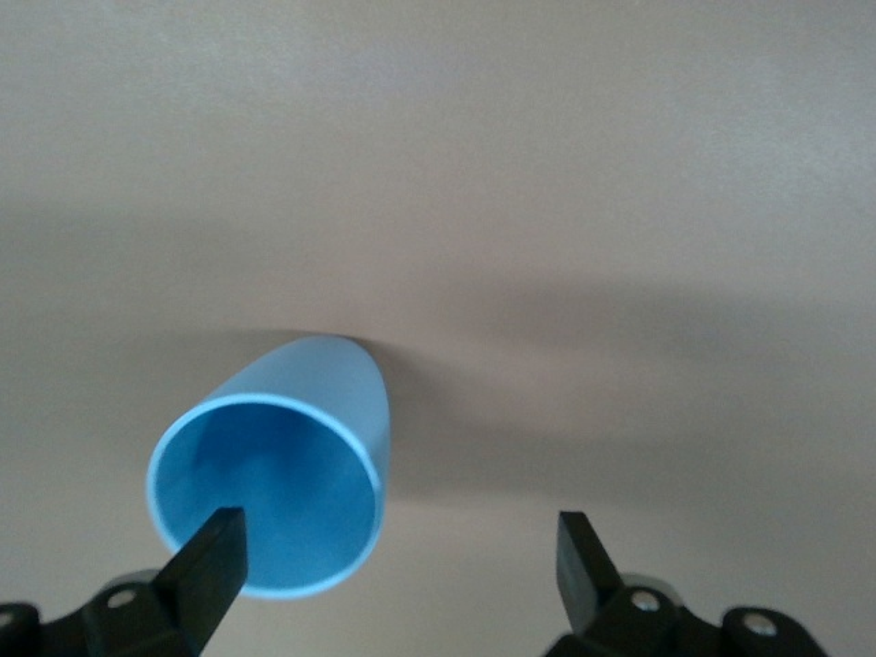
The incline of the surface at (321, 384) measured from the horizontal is 84 deg.
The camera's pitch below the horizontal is 73 deg.
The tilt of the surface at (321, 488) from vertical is 6 deg.
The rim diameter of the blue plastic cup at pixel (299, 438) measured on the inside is 7.3cm.
